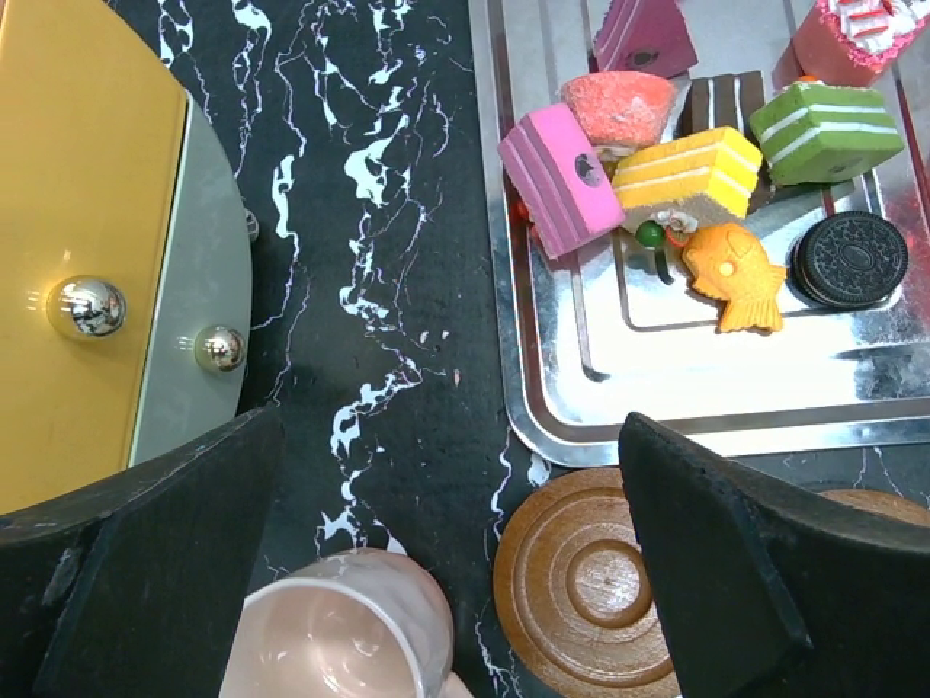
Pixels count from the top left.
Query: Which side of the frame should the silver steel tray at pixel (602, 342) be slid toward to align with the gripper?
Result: left
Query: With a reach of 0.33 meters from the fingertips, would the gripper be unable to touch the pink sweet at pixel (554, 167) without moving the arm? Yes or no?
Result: no
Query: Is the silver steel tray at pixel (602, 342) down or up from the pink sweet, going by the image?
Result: down
